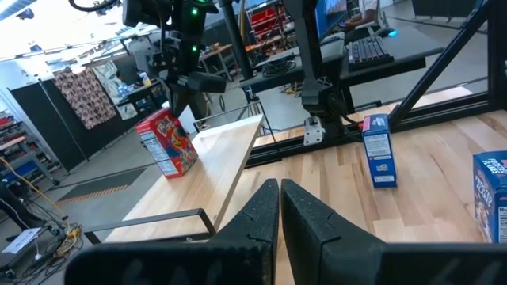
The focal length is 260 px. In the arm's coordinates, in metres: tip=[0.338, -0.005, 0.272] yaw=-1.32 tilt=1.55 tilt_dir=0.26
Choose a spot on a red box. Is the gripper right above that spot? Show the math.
Red box: at (161, 131)
Spot straight below the gripper: below the image
Offset right in the image: about -0.207 m
Offset up in the image: about 0.357 m
Image right, in the arm's axes = (cos(yaw), sin(yaw)) = (cos(-1.32), sin(-1.32)) = (0.248, -0.969)
Image up, in the arm's axes = (-sin(yaw), cos(yaw)) = (0.969, 0.248)
Move = offset right * image right + offset up * image up = -0.207 * (0.248, -0.969) + 0.357 * (0.969, 0.248) = (0.295, 0.289) m
Target = tip + move = (0.338, -0.005) + (0.295, 0.289) = (0.633, 0.284) m
Distance to move = sqrt(0.295^2 + 0.289^2) = 0.413 m
Lined up (within 0.02 m)? 0.413 >= 0.02, so no
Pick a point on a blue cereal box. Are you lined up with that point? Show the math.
Blue cereal box: at (489, 161)
Spot straight below the gripper: below the image
Offset right in the image: about 0.218 m
Offset up in the image: about 0.165 m
Image right, in the arm's axes = (cos(yaw), sin(yaw)) = (cos(-1.32), sin(-1.32)) = (0.248, -0.969)
Image up, in the arm's axes = (-sin(yaw), cos(yaw)) = (0.969, 0.248)
Move = offset right * image right + offset up * image up = 0.218 * (0.248, -0.969) + 0.165 * (0.969, 0.248) = (0.214, -0.170) m
Target = tip + move = (0.338, -0.005) + (0.214, -0.170) = (0.552, -0.175) m
Distance to move = sqrt(0.214^2 + (-0.170)^2) = 0.273 m
Lined up (within 0.02 m)? 0.273 >= 0.02, so no
